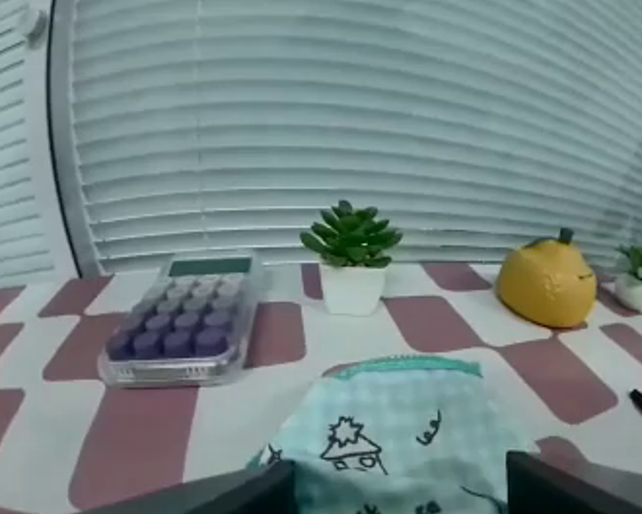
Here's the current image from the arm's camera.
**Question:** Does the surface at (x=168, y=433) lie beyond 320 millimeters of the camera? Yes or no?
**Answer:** No

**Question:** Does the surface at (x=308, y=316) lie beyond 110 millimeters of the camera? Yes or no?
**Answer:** Yes

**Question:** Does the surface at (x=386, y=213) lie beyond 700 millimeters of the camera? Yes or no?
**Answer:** No

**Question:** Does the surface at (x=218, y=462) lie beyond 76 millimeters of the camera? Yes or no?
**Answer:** Yes

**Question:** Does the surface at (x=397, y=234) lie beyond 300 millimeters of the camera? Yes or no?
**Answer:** No

